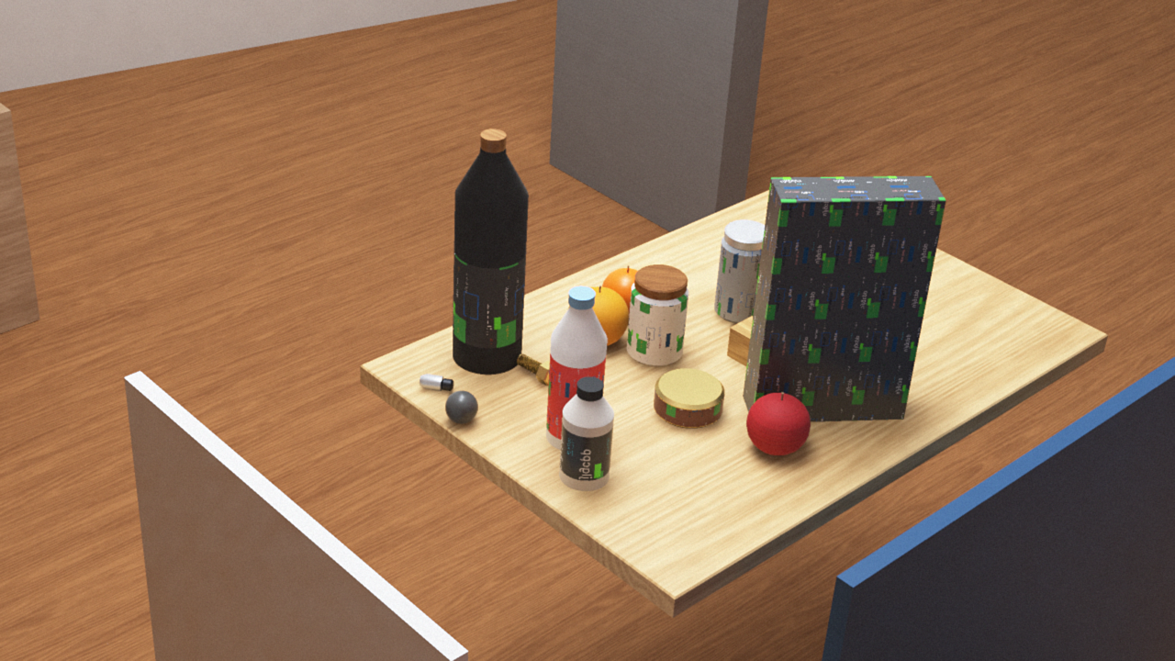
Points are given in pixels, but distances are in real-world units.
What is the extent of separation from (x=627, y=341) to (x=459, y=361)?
0.710 feet

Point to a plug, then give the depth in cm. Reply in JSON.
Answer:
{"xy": [436, 383], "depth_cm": 209.8}

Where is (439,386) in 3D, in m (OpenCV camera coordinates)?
(-0.181, 0.069, 2.099)

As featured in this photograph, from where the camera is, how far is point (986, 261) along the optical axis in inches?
149.32

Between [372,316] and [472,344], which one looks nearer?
[472,344]

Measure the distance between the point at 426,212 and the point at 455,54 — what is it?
0.86 metres

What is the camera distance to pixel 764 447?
6.602 feet

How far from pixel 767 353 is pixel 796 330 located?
4.4cm

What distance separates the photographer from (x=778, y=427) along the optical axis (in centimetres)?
199.4

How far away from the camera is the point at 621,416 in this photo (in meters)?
2.09

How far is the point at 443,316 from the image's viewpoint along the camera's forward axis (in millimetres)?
3483

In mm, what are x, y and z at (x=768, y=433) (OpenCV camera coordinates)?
(211, 120, 1999)

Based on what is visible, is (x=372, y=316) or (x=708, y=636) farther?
(x=372, y=316)

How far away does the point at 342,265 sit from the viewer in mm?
3625

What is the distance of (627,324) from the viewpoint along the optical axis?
219.7 centimetres

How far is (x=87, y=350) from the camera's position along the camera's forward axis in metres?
3.31

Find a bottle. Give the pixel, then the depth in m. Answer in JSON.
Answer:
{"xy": [587, 437], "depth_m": 1.919}

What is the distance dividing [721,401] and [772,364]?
0.08 m
